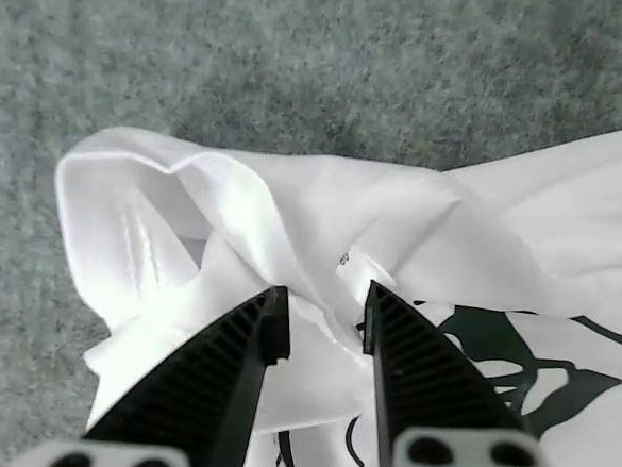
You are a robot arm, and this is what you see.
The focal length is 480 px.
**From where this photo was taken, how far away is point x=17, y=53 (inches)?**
5.3 inches.

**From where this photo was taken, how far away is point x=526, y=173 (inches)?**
5.7 inches.

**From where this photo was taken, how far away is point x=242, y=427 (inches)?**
3.9 inches.

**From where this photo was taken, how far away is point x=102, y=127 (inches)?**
5.6 inches.

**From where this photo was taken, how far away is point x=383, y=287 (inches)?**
4.9 inches.

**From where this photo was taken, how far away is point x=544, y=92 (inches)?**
5.6 inches.

